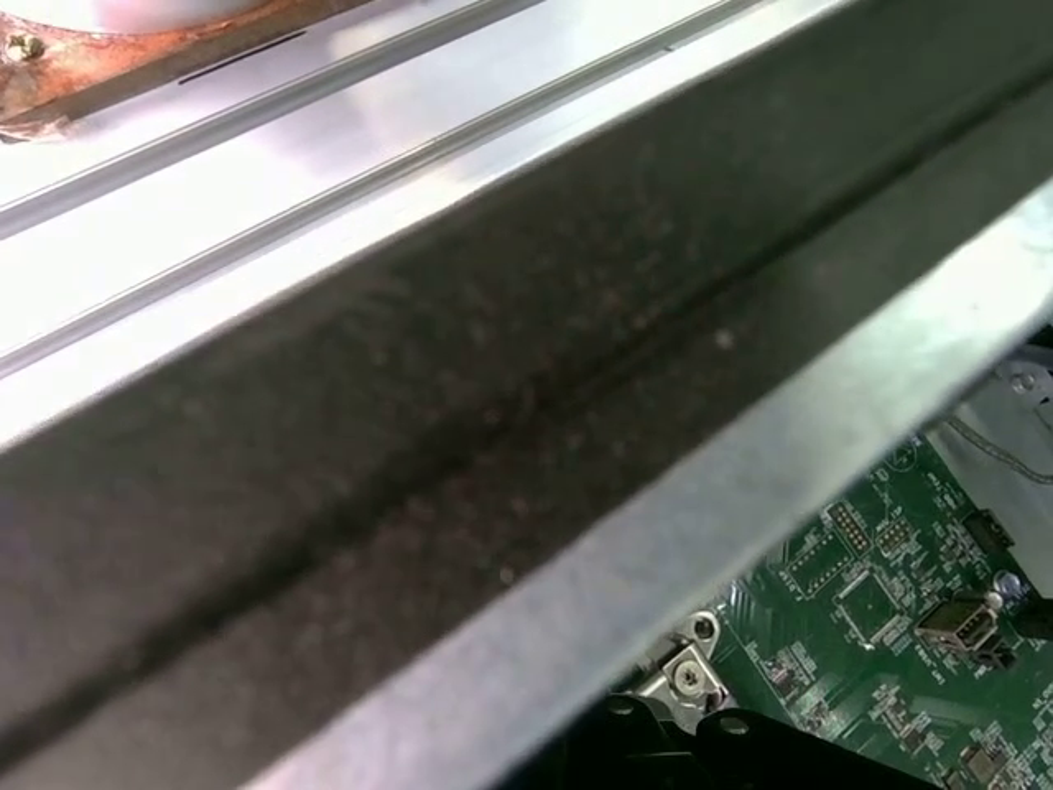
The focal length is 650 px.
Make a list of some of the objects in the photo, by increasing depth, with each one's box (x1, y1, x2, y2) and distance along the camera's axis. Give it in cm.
- silver metal bracket: [627, 611, 734, 732], 16.5 cm
- green circuit board: [712, 438, 1053, 790], 18.1 cm
- copper plate: [0, 0, 369, 138], 19.0 cm
- silver grooved metal panel: [0, 0, 849, 446], 19.5 cm

